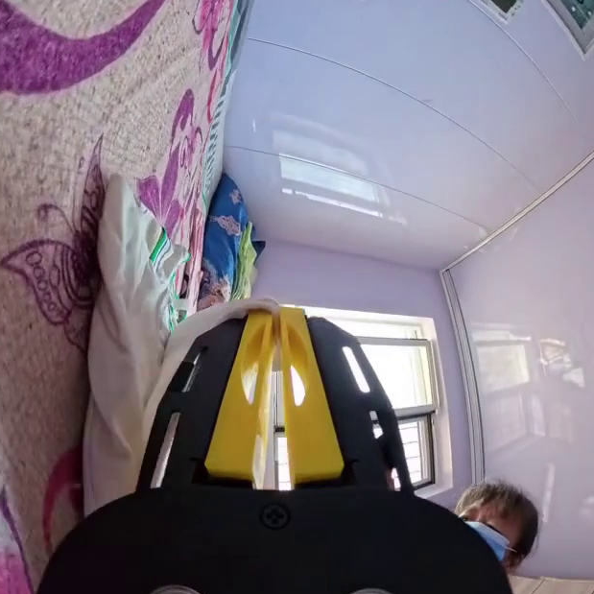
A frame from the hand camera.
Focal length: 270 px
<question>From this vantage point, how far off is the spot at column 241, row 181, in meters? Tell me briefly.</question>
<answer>Estimated at 1.45 m.</answer>
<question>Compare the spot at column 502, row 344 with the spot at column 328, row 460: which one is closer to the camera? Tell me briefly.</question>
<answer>The spot at column 328, row 460, it seems.</answer>
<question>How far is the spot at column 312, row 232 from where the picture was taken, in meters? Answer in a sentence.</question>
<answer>I'd say 1.94 m.</answer>
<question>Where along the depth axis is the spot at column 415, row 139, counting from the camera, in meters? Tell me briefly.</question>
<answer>1.19 m.</answer>
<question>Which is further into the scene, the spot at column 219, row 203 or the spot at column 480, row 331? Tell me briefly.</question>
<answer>Farther: the spot at column 480, row 331</answer>
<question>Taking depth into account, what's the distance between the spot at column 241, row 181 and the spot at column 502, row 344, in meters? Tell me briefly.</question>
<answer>approx 2.27 m</answer>
